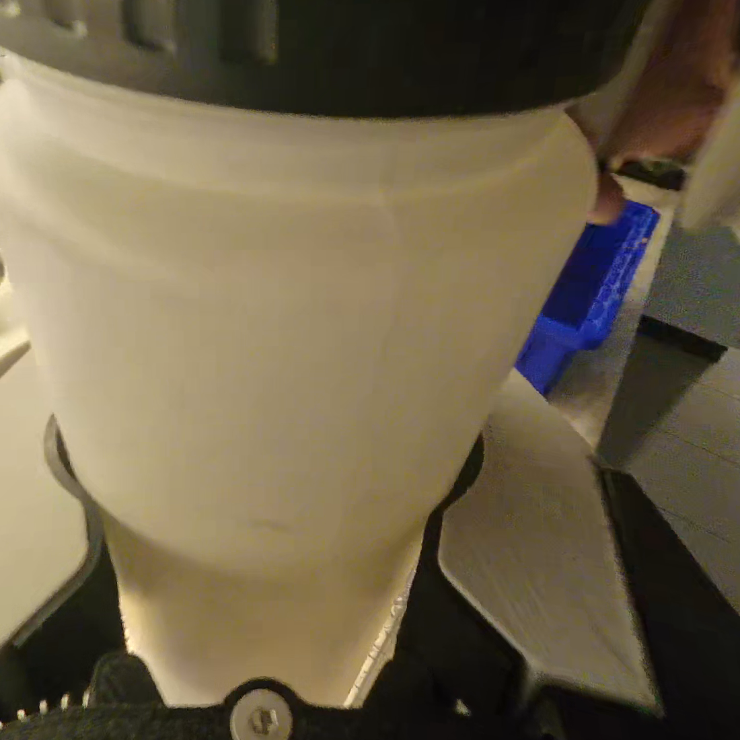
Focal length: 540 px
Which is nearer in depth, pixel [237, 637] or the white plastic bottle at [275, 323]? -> The white plastic bottle at [275, 323]
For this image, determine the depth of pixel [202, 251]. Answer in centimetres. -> 4.1 cm
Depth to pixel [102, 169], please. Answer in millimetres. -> 39 mm
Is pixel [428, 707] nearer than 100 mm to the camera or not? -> Yes
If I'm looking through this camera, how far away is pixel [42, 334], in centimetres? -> 5.3 cm
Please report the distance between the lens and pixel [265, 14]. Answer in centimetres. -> 3.3 cm
